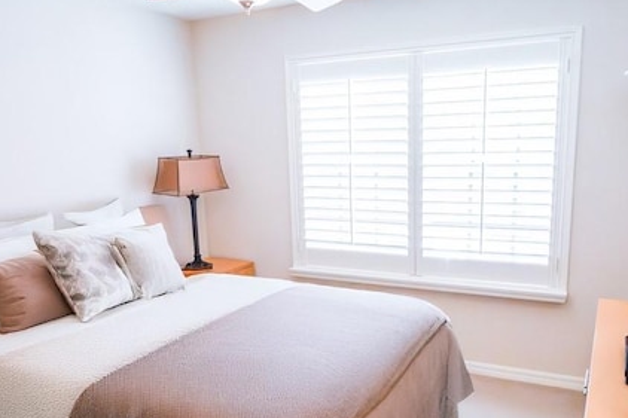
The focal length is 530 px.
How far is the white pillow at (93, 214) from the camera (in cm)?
319.7
